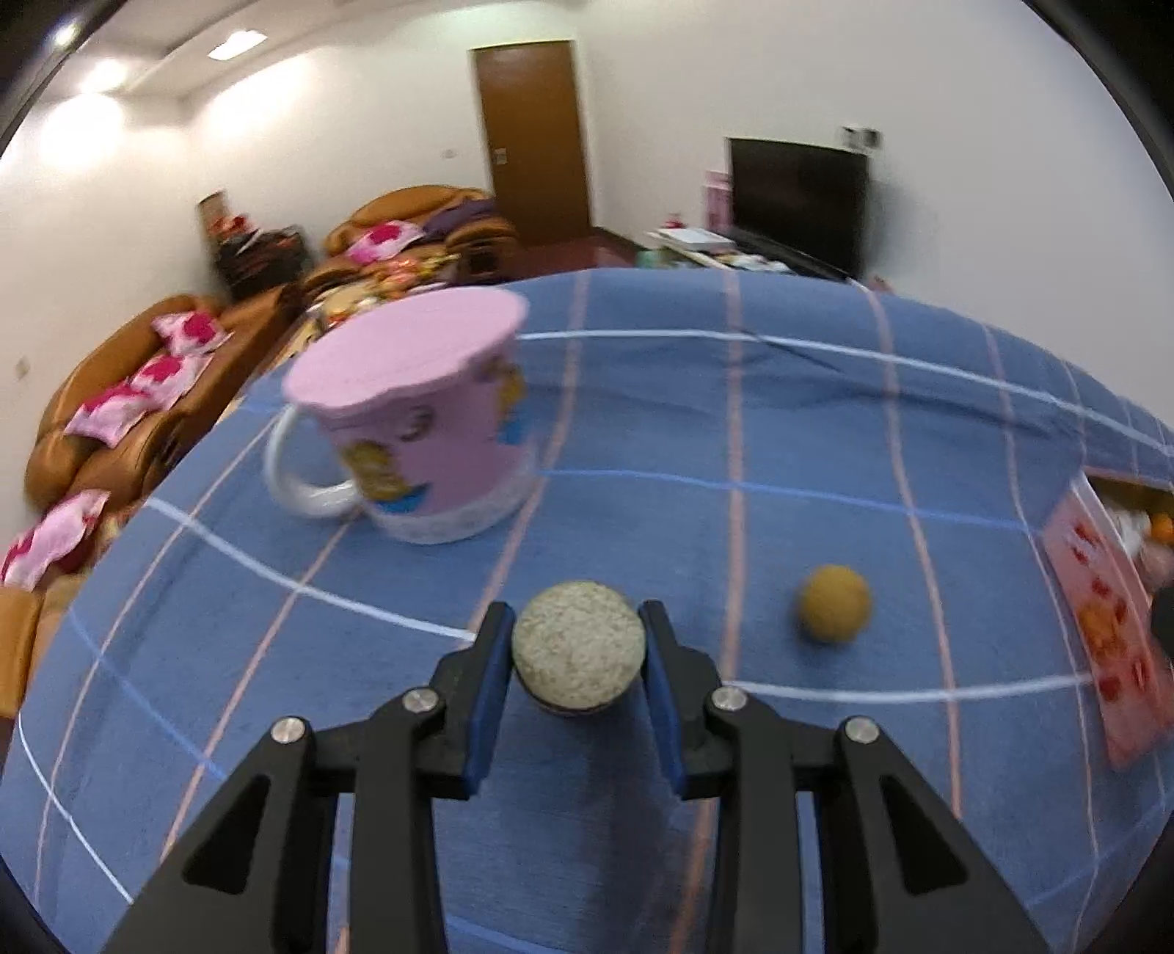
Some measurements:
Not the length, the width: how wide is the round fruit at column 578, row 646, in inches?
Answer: It's about 1.2 inches across.
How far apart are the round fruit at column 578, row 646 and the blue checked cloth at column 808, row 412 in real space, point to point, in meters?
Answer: The distance is about 0.177 meters.
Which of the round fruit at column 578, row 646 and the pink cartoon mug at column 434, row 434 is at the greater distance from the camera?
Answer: The pink cartoon mug, by depth.
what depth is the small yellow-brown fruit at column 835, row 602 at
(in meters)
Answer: The depth is 0.122 meters.
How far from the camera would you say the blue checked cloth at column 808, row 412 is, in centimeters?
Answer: Its depth is about 20.5 centimeters.
